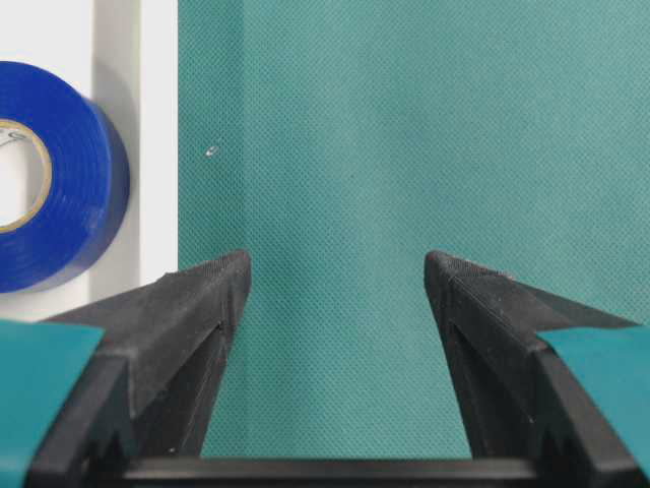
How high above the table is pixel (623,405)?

15.7cm

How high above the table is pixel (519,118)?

0.0cm

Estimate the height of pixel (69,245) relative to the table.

2.0cm

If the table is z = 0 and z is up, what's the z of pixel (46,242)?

2.0cm

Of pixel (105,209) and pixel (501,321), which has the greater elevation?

pixel (501,321)

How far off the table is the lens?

21.8cm

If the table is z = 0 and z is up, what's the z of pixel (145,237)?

4.0cm

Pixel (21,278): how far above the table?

2.0cm

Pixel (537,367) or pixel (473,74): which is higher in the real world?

pixel (537,367)

